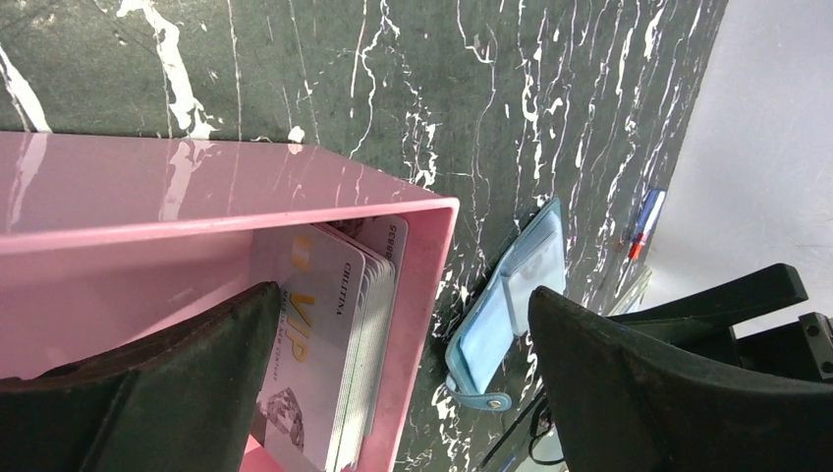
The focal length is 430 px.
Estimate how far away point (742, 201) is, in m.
0.615
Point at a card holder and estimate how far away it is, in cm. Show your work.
Position in the image: (530, 265)
Endpoints: (466, 405), (558, 200)
Apparent span = sqrt((558 - 466)^2 + (405 - 200)^2) = 225 px
Real span ≈ 17.5 cm
Distance = focal length * real span / apparent span = 430 * 17.5 / 225 = 33.4 cm
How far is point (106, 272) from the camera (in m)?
0.124
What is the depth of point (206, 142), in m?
0.133
